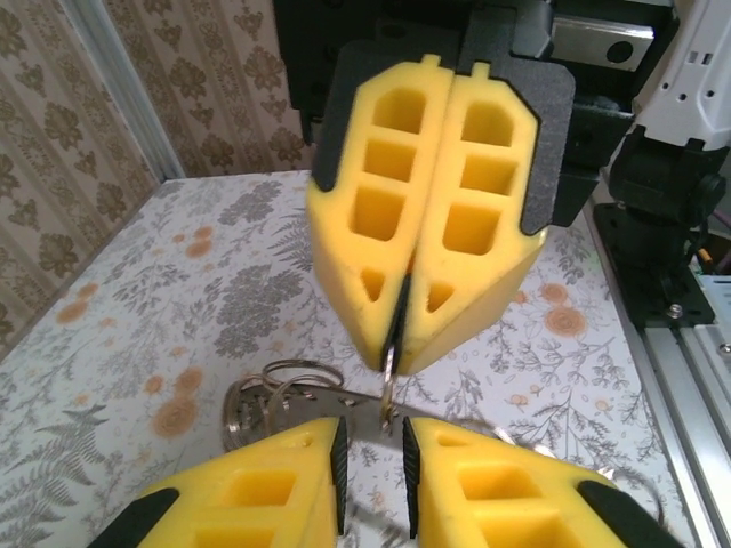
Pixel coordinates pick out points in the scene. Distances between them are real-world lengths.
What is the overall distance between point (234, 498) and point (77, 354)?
1.859ft

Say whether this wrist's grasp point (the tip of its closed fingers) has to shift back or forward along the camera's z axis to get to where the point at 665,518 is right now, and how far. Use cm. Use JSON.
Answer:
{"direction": "forward", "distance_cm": 21.4}

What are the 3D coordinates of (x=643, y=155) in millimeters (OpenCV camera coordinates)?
(247, -107, 397)

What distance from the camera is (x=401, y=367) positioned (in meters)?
0.091

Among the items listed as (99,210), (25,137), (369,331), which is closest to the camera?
(369,331)

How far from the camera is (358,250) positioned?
0.090 meters

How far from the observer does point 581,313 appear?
1.483 feet

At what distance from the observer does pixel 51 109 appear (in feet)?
2.151

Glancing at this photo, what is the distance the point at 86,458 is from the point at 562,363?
458 millimetres

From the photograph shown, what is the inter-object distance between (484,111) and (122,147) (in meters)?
0.859

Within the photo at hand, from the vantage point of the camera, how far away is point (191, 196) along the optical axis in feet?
2.537

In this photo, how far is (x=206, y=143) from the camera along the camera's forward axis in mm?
843

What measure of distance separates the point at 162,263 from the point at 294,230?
0.194m

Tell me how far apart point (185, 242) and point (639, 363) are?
0.601 meters

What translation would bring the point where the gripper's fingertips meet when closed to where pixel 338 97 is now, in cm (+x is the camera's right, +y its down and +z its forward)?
(-0.9, -7.4, 0.5)

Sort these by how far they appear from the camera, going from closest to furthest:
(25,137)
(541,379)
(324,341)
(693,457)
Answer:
(693,457) < (541,379) < (324,341) < (25,137)

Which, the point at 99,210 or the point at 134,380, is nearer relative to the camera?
the point at 134,380

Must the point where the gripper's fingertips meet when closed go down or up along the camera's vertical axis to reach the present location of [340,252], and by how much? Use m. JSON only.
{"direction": "up", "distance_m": 0.039}

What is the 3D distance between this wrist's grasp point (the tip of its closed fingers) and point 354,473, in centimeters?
30.3

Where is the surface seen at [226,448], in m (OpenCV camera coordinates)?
(-0.129, 0.157, 0.401)

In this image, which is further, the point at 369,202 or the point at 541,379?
the point at 541,379

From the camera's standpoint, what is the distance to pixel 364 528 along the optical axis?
0.335 metres

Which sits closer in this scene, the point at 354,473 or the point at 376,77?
the point at 376,77

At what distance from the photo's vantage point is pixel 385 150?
9.6cm

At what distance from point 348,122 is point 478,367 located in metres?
0.366

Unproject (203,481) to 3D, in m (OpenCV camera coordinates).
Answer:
(-0.025, 0.031, 0.067)

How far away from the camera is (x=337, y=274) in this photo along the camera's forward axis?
0.297 feet
